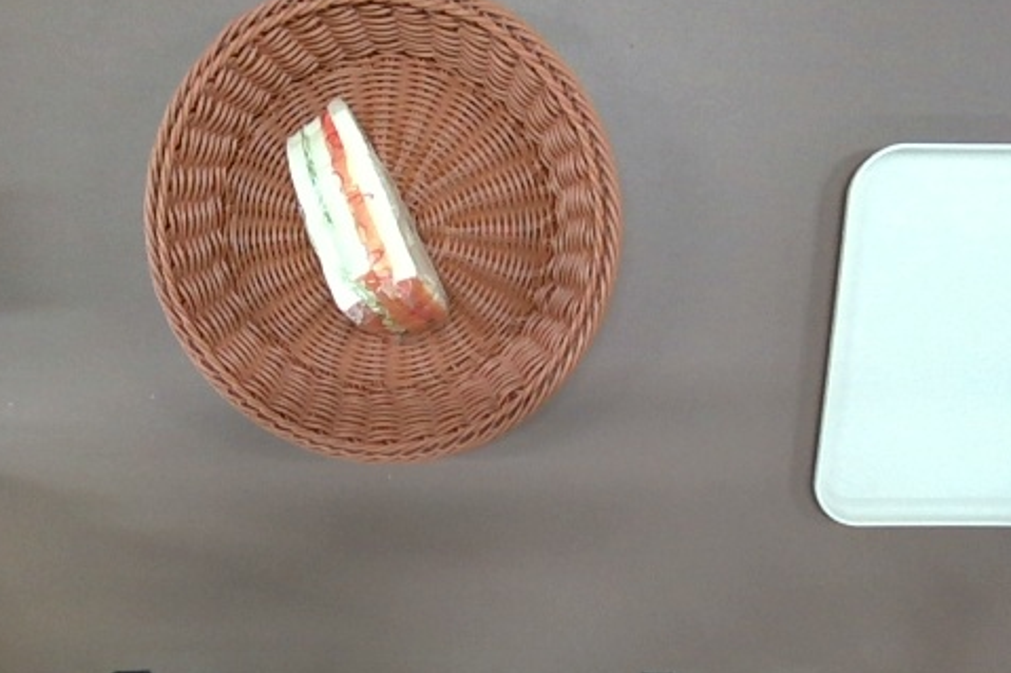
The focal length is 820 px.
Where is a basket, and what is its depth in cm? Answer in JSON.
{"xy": [501, 330], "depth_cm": 55.8}
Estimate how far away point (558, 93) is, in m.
0.48
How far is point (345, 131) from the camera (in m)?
0.49
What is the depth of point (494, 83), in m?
0.51
